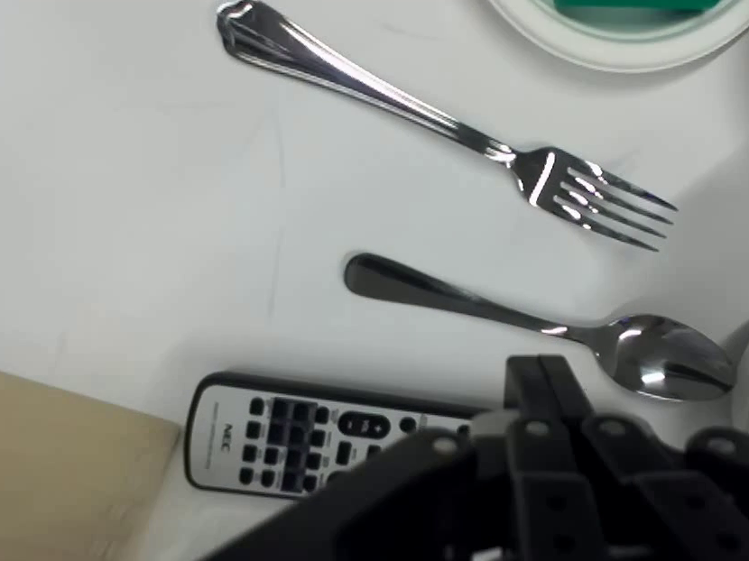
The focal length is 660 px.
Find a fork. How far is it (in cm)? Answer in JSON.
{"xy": [409, 106], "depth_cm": 25.5}
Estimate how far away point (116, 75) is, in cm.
23.9
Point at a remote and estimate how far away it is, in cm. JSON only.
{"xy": [255, 443], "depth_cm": 26.1}
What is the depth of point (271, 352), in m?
0.28
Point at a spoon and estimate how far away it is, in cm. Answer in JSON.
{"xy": [454, 298], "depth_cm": 27.8}
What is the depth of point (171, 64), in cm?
24.0
